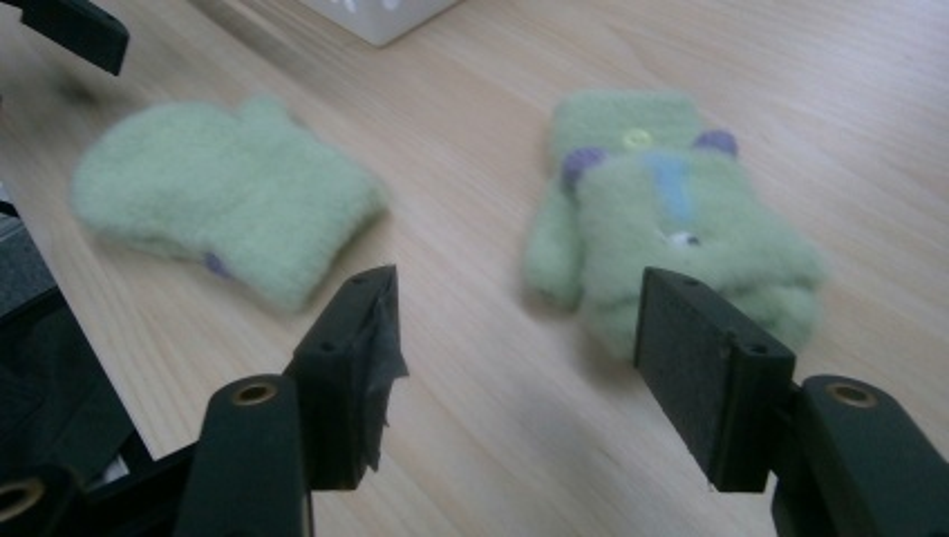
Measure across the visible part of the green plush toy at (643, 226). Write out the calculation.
Actual size ≈ 7.9 cm
Edge pixels: (536, 220), (798, 235)
Size in pixels = √((798 − 536)² + (235 − 220)²) = 262 px
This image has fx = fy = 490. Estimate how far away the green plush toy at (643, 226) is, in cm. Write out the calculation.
Distance = focal length × actual size / size in pixels = 490 × 7.9 / 262 = 14.8 cm
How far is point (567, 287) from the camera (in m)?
0.149
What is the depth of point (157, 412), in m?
0.151
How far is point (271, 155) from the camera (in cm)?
17.7
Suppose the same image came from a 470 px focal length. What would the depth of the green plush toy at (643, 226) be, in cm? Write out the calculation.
Distance = focal length × actual size / size in pixels = 470 × 7.9 / 262 = 14.2 cm
